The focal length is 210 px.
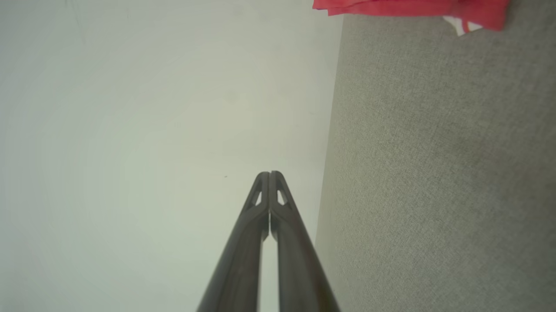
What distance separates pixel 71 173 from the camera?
0.486 meters

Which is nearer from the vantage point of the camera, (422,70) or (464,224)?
(464,224)

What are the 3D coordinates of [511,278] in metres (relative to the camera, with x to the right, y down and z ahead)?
(0.128, 0.059, 0.108)

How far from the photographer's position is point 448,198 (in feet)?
0.477

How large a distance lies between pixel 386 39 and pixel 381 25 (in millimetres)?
23

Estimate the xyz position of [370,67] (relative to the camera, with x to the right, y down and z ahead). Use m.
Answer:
(0.111, -0.124, 0.251)

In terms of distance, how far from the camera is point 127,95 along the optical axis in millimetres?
445

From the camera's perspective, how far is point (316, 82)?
486mm

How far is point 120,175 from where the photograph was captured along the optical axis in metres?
0.500

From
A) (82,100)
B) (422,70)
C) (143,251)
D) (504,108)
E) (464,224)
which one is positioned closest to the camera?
(504,108)

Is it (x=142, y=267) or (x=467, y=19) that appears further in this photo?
(x=142, y=267)

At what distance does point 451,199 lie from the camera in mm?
143

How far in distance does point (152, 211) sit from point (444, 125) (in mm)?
605

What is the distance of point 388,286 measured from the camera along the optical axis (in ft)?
0.718

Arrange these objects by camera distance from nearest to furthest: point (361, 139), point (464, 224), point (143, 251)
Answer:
point (464, 224) < point (361, 139) < point (143, 251)

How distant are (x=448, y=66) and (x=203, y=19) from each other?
43.8cm

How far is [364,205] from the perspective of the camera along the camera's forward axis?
27.1 cm

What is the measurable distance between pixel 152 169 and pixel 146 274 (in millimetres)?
335

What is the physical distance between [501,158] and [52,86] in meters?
0.691

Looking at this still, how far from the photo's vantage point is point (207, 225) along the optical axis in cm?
59.8

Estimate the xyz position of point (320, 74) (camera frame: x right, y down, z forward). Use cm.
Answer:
(9.7, -22.2, 48.0)

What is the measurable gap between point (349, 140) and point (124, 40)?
0.470m

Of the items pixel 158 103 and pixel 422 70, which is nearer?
pixel 422 70
